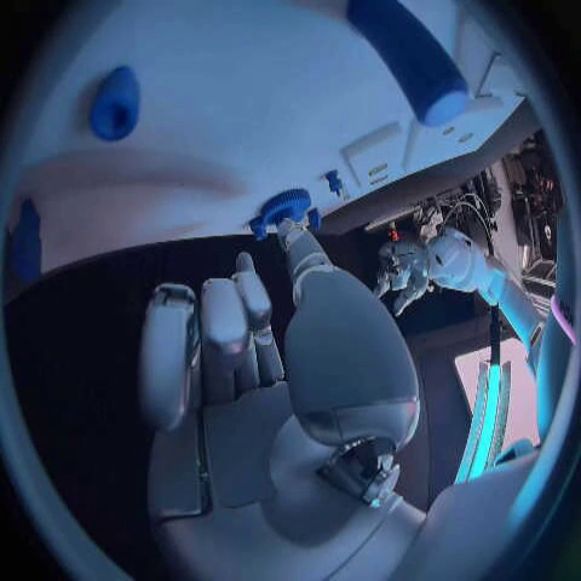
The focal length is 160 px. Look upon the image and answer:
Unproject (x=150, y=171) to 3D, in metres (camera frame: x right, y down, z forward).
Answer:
(-0.074, -0.052, 0.062)

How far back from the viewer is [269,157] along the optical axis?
0.100 m

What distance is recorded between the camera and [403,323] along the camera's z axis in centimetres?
249.0

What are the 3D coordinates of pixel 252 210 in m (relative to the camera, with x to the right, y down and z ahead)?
(-0.037, -0.071, 0.172)

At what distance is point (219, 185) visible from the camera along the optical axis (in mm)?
108

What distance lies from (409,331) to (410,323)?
0.394 ft

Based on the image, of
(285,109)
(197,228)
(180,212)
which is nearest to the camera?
(285,109)

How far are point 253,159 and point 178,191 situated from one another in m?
0.055

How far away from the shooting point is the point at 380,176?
0.549ft

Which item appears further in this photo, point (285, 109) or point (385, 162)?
point (385, 162)

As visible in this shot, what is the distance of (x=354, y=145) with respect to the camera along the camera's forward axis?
109 millimetres

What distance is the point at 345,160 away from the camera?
132mm

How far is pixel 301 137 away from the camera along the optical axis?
0.089 metres

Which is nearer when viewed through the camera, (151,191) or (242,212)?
(151,191)

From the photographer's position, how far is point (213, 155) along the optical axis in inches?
3.05

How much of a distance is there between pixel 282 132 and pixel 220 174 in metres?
0.048

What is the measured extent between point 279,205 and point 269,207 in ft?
0.039

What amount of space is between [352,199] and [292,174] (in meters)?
0.171

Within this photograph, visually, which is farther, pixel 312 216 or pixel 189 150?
pixel 312 216

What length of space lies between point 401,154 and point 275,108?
14.8 cm

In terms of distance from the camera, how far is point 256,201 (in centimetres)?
15.6

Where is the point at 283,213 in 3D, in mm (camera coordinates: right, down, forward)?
(-2, -66, 171)

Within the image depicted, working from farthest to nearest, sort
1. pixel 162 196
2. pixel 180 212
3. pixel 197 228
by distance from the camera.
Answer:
pixel 197 228 > pixel 180 212 > pixel 162 196
